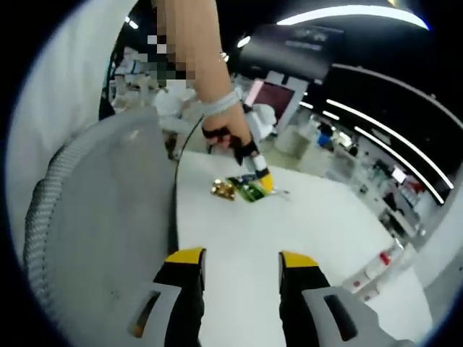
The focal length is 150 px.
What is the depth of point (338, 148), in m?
1.697
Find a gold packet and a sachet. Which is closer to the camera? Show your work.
Gold packet: pixel (222, 189), depth ~ 40.0 cm
Sachet: pixel (249, 190), depth ~ 44.5 cm
Depths: 40.0 < 44.5
Answer: gold packet
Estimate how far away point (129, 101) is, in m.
1.574
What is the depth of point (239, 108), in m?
0.251
